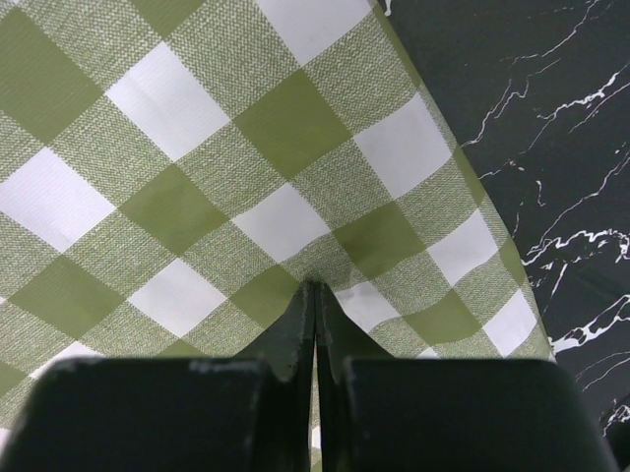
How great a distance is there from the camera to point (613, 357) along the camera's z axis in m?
0.23

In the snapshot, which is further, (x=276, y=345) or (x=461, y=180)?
(x=461, y=180)

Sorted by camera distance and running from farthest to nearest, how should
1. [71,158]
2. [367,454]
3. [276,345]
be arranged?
1. [71,158]
2. [276,345]
3. [367,454]

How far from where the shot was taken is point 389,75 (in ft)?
0.39

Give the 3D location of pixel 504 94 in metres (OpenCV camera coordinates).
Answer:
(0.067, -0.052, 0.137)

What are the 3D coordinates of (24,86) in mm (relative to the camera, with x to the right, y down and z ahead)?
(-77, -40, 99)

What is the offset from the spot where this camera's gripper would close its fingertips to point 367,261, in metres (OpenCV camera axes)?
(0.021, -0.011, 0.000)

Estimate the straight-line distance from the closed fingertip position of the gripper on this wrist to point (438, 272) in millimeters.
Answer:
52

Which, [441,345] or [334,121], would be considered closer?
[334,121]

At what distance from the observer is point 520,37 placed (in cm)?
12.9

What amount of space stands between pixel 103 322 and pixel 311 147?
0.10 m

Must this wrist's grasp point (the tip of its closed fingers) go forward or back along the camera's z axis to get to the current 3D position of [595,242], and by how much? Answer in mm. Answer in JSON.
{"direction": "forward", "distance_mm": 32}

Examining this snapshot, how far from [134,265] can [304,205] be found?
2.37 inches

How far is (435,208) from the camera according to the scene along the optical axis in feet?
0.47

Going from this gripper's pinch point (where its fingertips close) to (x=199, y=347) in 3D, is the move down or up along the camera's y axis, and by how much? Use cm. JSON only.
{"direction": "down", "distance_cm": 2.2}

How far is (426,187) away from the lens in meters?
0.14

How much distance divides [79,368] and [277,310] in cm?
11.6

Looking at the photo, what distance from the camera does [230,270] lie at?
0.14 meters

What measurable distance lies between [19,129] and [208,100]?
5.1 cm

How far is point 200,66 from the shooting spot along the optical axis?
105 mm

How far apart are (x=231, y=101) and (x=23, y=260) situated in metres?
0.08

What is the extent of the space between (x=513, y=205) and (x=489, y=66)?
0.190ft

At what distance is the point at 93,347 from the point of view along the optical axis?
13.8 cm

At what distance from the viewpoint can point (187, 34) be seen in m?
0.10

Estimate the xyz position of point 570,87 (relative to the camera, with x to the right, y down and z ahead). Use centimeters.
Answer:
(9.4, -5.7, 14.2)

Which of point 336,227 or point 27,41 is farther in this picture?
point 336,227

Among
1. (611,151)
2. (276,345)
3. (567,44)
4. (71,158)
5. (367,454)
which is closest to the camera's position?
(367,454)
